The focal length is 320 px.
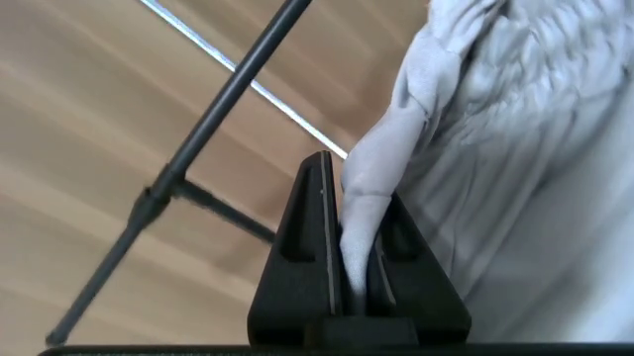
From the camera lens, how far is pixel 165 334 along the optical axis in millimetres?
749

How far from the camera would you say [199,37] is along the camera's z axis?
48.5 centimetres

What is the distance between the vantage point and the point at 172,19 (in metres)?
0.466

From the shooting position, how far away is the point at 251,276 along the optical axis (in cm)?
76.9

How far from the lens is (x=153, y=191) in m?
0.367
